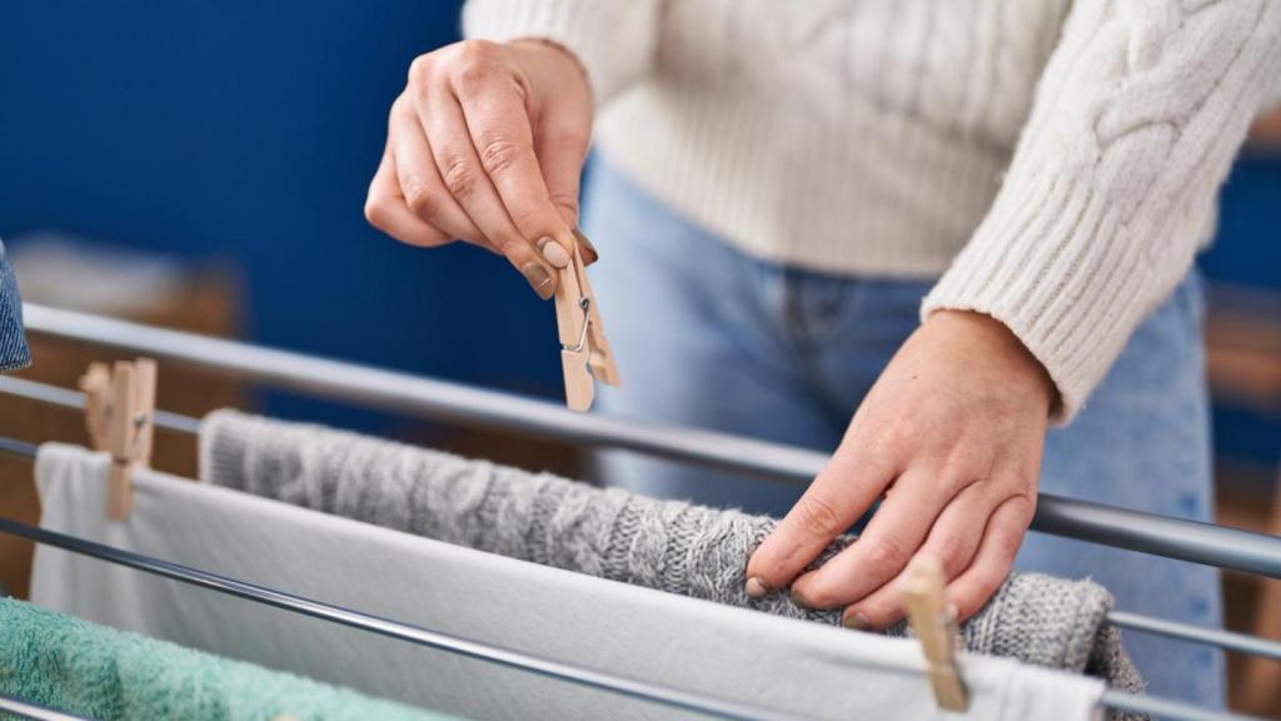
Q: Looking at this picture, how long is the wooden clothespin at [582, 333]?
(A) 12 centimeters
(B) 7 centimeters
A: (B) 7 centimeters
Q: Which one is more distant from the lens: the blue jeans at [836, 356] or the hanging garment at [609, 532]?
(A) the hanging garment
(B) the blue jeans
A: (B) the blue jeans
